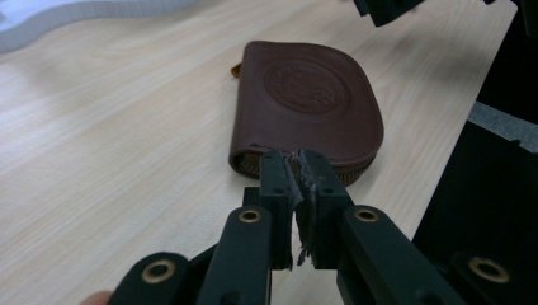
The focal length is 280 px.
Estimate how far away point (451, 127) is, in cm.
20.1
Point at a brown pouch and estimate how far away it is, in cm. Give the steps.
Pixel: (308, 108)
Opposite edges: (238, 107), (381, 118)
Apparent size = sqrt((381 - 238)^2 + (118 - 107)^2) = 143 px
True size: about 8.3 cm
Distance from the camera = focal length * true size / apparent size = 280 * 8.3 / 143 = 16.3 cm
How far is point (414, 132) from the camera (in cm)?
19.3
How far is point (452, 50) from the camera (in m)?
0.269
